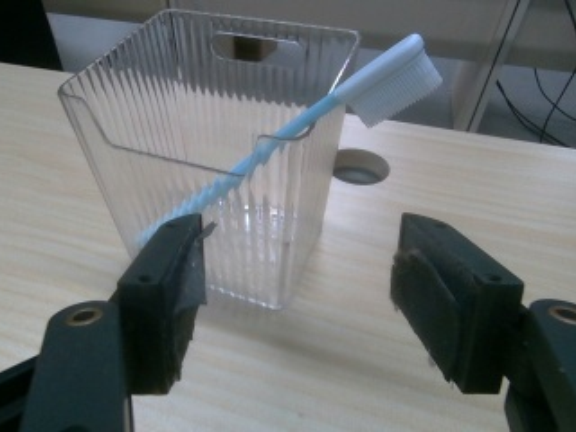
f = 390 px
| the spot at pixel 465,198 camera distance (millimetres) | 287 |
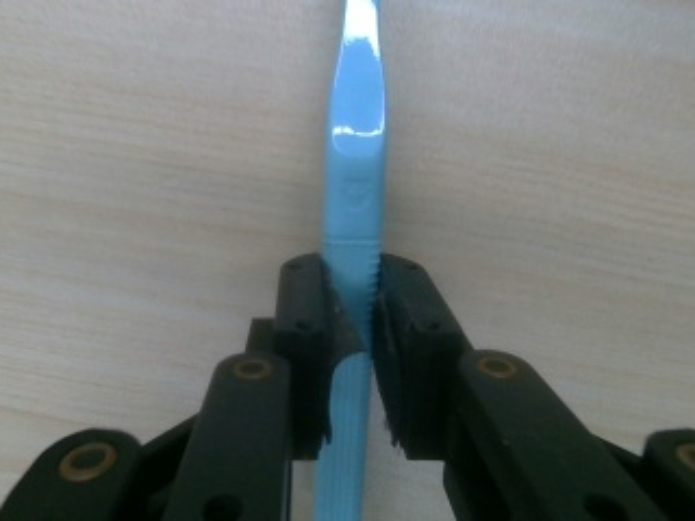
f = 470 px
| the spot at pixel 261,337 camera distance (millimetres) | 82 |
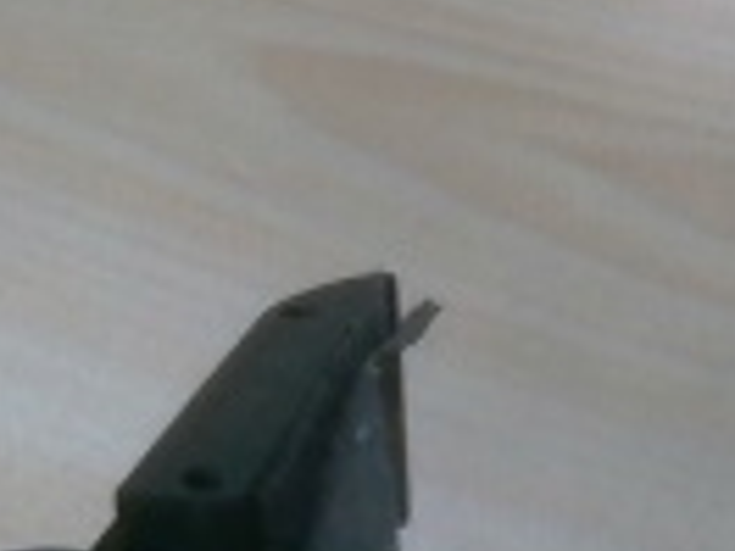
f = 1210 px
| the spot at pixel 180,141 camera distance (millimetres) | 183 |
